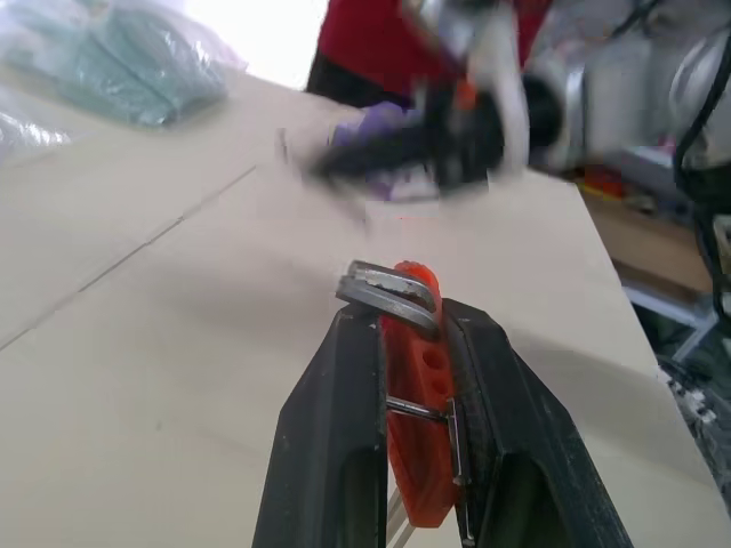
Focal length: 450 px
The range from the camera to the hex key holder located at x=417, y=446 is 7.6 cm.
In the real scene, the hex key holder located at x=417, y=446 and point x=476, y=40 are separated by 20.4 cm, point to point.
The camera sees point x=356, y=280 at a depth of 8.8 cm.
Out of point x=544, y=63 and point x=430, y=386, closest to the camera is point x=430, y=386.
